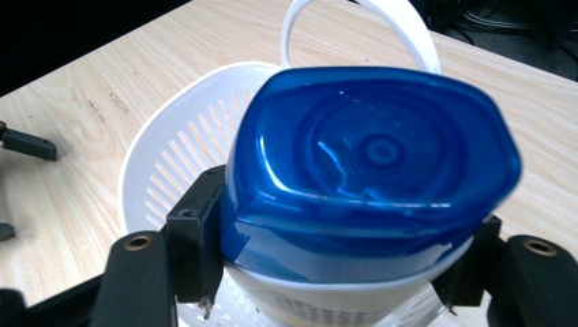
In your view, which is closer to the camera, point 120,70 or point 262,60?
point 262,60

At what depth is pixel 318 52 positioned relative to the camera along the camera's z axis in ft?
1.113

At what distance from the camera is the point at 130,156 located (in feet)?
0.468

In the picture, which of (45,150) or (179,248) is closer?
(179,248)

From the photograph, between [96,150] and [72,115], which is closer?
[96,150]

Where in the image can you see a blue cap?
[361,169]

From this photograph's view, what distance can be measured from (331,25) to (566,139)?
0.263 meters

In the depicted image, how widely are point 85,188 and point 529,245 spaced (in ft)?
1.034

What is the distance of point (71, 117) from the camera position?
1.094 feet

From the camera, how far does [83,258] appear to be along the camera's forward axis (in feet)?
0.751

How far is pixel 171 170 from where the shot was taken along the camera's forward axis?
169mm

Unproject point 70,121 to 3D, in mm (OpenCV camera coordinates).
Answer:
(-244, -48, 330)

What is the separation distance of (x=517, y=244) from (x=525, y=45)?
5.197ft

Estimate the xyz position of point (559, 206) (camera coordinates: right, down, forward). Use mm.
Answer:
(186, 29, 201)

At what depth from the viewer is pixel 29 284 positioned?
22.4cm

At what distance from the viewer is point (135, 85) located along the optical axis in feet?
1.149

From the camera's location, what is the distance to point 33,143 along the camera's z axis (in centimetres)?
27.2

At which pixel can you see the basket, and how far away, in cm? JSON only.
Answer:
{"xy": [177, 154], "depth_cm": 17.3}

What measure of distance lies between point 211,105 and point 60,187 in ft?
0.658
